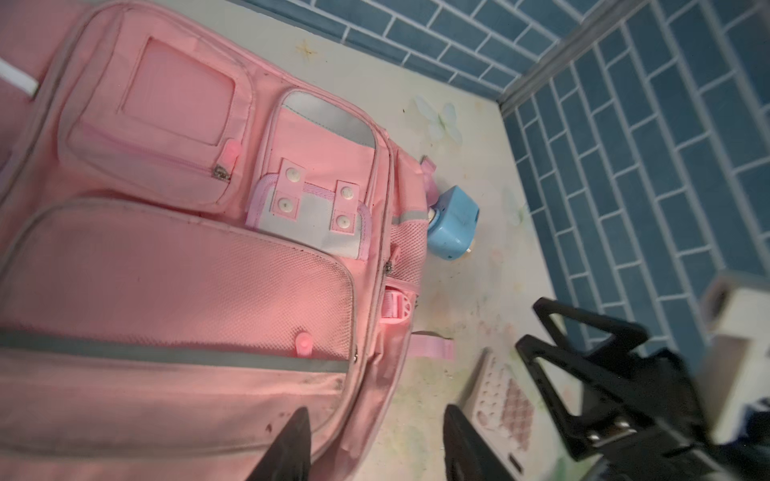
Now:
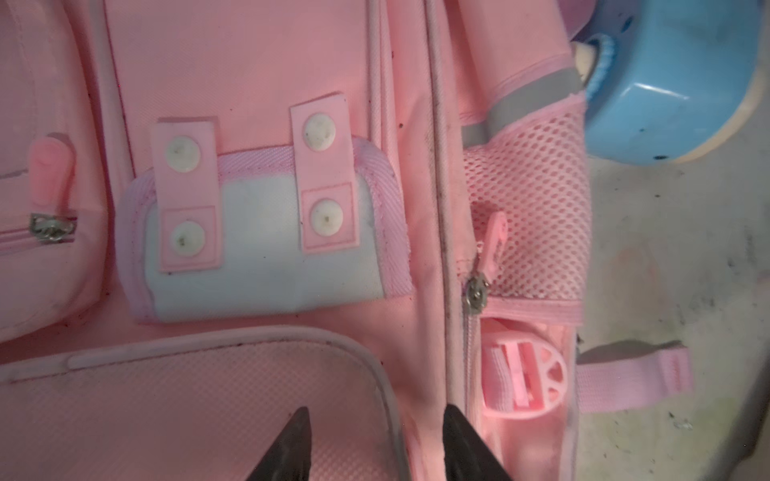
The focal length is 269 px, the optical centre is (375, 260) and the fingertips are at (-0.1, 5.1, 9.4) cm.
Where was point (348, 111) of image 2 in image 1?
[359, 191]
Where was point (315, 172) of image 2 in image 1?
[342, 205]
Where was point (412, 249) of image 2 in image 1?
[370, 245]
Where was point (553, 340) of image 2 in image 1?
[408, 297]
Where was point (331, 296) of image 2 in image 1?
[338, 247]
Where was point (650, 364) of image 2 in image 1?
[440, 343]
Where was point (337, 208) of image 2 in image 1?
[348, 220]
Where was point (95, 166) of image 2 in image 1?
[250, 159]
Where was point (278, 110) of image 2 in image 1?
[332, 178]
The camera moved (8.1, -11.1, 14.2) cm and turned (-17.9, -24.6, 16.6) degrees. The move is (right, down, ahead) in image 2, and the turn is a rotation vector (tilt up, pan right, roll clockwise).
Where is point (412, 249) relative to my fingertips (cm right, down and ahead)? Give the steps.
Same point in image 1: (370, 245)
Lens distortion: small
Without the rotation = (370, 245) rotated by (17.9, 24.6, -16.6) degrees = (477, 134)
Parallax in y = 134 − 249 = -115 px
Pixels from centre = 134 − 260 = -126 px
Depth = (focal length × move down − pixels from centre × move ahead) / parallax = (269 × (-11.1) − (-126) × 14.2) / (-115) = (-2985.9 − (-1789.2)) / (-115) = -1196.7 / (-115) = 10.4 cm
Right of the camera = (x − centre x) × depth / focal length = (412 − 375) × 10.4 / 269 = 1.4 cm
Down from the camera = (y − centre y) × depth / focal length = (249 − 260) × 10.4 / 269 = -0.4 cm
Offset = (right, down, depth) − fingertips = (1.4, -0.4, 10.4) − (-0.1, 5.1, 9.4) = (1.5, -5.5, 1.0) cm
If I closed now, would that point be between the fingertips? no
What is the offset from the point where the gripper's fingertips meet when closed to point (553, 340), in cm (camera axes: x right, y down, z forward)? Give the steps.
Same point in image 1: (408, 297)
Lens distortion: small
Without the rotation = (408, 297) rotated by (17.9, 24.6, -16.6) degrees = (539, 179)
Parallax in y = 179 − 340 = -161 px
Pixels from centre = 179 − 260 = -81 px
Depth = (focal length × move down − pixels from centre × move ahead) / parallax = (269 × (-11.1) − (-81) × 14.2) / (-161) = (-2985.9 − (-1150.2)) / (-161) = -1835.7 / (-161) = 11.4 cm
Right of the camera ≈ 7.6 cm
Down from the camera ≈ 3.1 cm
Offset = (right, down, depth) − fingertips = (7.6, 3.1, 11.4) − (-0.1, 5.1, 9.4) = (7.7, -2.0, 2.0) cm
If I closed now, would that point be between the fingertips? no
